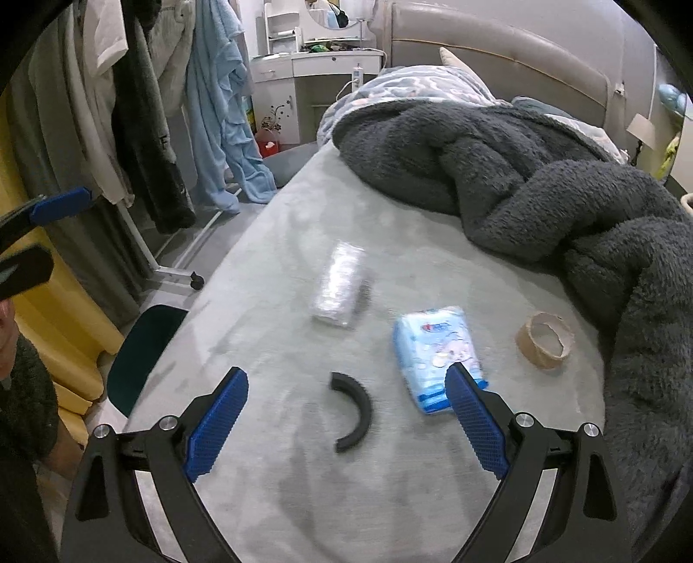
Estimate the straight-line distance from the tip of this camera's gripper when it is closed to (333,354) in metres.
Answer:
0.059

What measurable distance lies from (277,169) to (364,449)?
1346mm

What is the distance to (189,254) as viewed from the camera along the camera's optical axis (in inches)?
35.23

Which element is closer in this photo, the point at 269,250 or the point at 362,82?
the point at 269,250

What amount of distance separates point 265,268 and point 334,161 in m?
0.266

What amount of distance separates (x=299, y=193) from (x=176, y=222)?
408 millimetres

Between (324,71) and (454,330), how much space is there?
1515 millimetres

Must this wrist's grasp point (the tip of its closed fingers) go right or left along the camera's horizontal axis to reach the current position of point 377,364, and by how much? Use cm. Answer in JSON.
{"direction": "right", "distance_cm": 2.1}

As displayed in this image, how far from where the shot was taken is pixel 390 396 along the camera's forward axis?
0.540 feet

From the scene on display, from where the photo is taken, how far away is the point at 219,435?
0.265 feet

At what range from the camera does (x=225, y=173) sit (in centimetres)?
111.1

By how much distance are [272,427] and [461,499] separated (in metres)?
0.131

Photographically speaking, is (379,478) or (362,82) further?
(362,82)

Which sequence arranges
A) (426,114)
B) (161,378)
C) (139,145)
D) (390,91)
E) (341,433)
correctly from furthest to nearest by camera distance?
(390,91) > (139,145) > (426,114) > (161,378) > (341,433)

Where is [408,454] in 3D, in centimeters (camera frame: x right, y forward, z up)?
(3.9, 13.9, -10.0)

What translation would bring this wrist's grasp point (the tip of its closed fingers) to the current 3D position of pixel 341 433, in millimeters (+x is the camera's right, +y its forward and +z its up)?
(-4, 20, -51)

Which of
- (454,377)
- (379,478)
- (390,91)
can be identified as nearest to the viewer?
(454,377)

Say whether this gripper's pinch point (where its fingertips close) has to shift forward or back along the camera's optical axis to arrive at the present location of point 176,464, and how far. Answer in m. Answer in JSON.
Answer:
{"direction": "back", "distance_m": 0.078}

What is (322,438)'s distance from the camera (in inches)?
5.79

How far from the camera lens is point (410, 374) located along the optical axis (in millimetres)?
159

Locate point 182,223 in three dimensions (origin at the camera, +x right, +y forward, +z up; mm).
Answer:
(-408, 557, 171)

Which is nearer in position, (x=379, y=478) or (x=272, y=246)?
(x=379, y=478)

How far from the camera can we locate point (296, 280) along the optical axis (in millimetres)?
236

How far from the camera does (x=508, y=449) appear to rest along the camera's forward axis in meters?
0.056

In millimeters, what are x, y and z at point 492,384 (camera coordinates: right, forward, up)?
(107, 165, -67)

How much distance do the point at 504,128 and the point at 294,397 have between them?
34.6 centimetres

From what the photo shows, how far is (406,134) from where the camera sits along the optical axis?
0.809 feet
